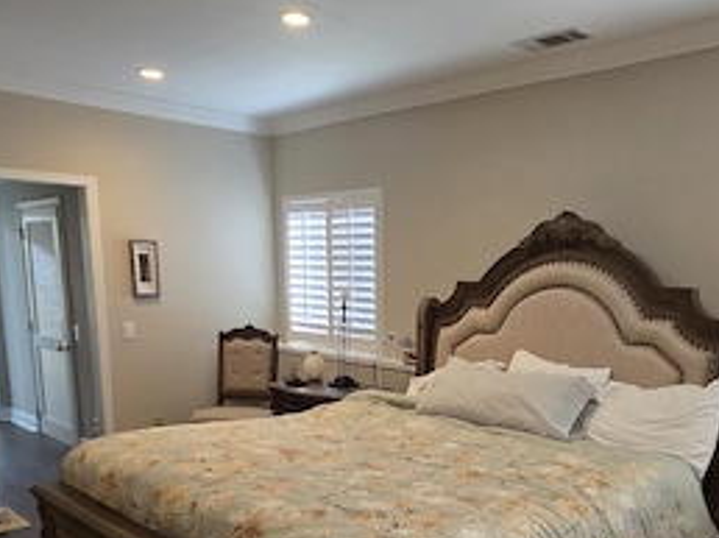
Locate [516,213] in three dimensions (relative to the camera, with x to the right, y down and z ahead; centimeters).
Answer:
(98, -31, 450)

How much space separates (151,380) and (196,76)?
2.29 meters

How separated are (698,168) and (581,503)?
2.00m

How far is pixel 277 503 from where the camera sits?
7.67 ft

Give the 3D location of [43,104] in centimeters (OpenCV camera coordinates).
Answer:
(-203, -100, 550)

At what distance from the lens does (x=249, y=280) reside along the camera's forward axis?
6447mm

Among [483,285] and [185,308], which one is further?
[185,308]

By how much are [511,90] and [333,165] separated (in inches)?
70.0

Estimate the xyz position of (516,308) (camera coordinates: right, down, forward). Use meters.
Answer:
(0.93, 0.24, 4.18)

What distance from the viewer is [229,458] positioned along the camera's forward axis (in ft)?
9.68

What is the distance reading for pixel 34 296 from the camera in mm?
7108

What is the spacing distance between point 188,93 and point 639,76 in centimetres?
314

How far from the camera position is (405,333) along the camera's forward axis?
207 inches

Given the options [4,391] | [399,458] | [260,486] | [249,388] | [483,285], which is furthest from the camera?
[4,391]

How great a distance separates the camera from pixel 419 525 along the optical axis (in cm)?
214

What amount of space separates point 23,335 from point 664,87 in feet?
20.5

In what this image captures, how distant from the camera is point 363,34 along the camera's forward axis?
4121 mm

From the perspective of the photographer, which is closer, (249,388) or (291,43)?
(291,43)

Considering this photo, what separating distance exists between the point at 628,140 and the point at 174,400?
13.1ft

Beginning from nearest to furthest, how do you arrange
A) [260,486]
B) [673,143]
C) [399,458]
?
[260,486]
[399,458]
[673,143]

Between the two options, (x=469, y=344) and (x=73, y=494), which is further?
(x=469, y=344)

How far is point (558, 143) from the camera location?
429cm

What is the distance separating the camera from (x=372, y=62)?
4628mm
